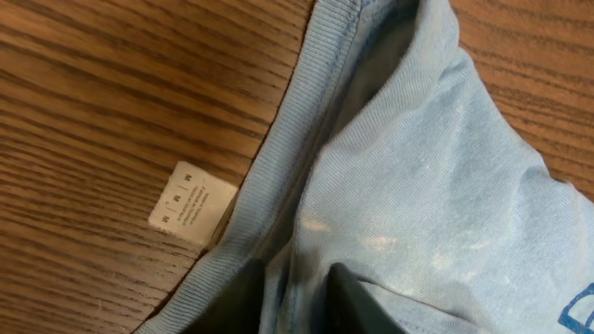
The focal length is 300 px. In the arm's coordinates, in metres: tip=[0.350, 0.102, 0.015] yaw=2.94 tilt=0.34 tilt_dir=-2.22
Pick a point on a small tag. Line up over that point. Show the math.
Small tag: pixel (197, 196)
Going straight down, the gripper lands at: (292, 263)
Offset right in the picture ~ -0.034 m
Offset up in the picture ~ 0.021 m
Picture right, in the arm's axes = (cos(yaw), sin(yaw)) = (cos(2.94), sin(2.94)) = (-0.980, 0.200)
Picture up, in the arm's axes = (-sin(yaw), cos(yaw)) = (-0.200, -0.980)
Move = offset right * picture right + offset up * picture up = -0.034 * (-0.980, 0.200) + 0.021 * (-0.200, -0.980) = (0.029, -0.027) m
Target = tip + move = (0.350, 0.102) + (0.029, -0.027) = (0.379, 0.075) m
Distance to move = sqrt(0.029**2 + (-0.027)**2) = 0.040 m
Already lined up (within 0.02 m)? 0.040 >= 0.02, so no
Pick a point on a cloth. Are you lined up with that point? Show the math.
Cloth: pixel (401, 188)
Going straight down, the gripper lands at: (292, 263)
Offset right in the picture ~ 0.041 m
Offset up in the picture ~ 0.024 m
Picture right, in the arm's axes = (cos(yaw), sin(yaw)) = (cos(2.94), sin(2.94)) = (-0.980, 0.200)
Picture up, in the arm's axes = (-sin(yaw), cos(yaw)) = (-0.200, -0.980)
Move = offset right * picture right + offset up * picture up = 0.041 * (-0.980, 0.200) + 0.024 * (-0.200, -0.980) = (-0.045, -0.015) m
Target = tip + move = (0.350, 0.102) + (-0.045, -0.015) = (0.305, 0.087) m
Distance to move = sqrt((-0.045)**2 + (-0.015)**2) = 0.047 m
Lined up (within 0.02 m)? 0.047 >= 0.02, so no
